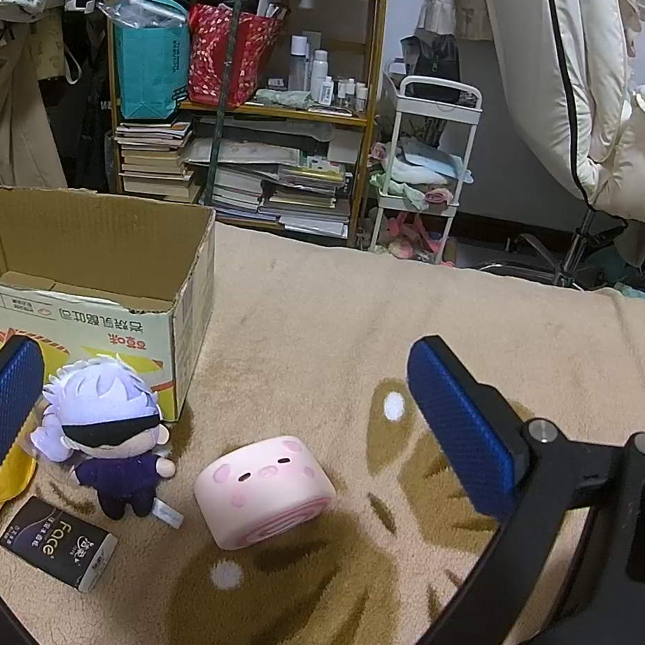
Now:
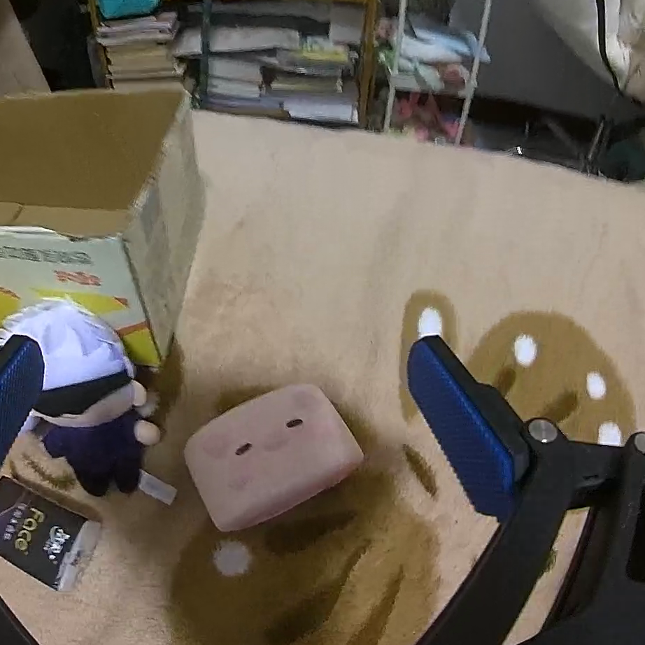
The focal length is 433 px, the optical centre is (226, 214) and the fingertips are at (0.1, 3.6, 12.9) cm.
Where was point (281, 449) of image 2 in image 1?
[273, 479]
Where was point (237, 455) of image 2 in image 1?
[239, 481]
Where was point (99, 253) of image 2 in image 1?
[150, 324]
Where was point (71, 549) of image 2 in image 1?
[93, 555]
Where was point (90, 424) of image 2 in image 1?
[120, 456]
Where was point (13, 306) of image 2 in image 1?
[64, 359]
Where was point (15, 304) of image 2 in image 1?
[65, 358]
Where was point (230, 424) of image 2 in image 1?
[234, 459]
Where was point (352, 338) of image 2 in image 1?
[329, 412]
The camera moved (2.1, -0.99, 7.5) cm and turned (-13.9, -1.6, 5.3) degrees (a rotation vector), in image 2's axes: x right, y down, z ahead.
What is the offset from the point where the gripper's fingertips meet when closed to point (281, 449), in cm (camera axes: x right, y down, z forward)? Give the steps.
Same point in image 1: (273, 479)
Lens distortion: too large to triangulate
Depth by eye ≈ 16.9 cm
Right of the camera ≈ 2.4 cm
Down from the camera ≈ 10.4 cm
Offset = (right, down, depth) - fingertips = (2.4, 10.4, 16.9) - (0.1, 3.6, 12.9) = (2.3, 6.8, 4.0) cm
Between the fingers? no
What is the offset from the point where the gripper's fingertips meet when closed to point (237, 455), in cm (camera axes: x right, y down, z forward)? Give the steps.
Same point in image 1: (239, 481)
Lens distortion: too large to triangulate
Depth by eye ≈ 17.0 cm
Right of the camera ≈ 0.5 cm
Down from the camera ≈ 10.7 cm
Offset = (right, down, depth) - fingertips = (0.5, 10.7, 17.0) - (0.1, 3.6, 12.9) = (0.4, 7.1, 4.1) cm
Between the fingers? no
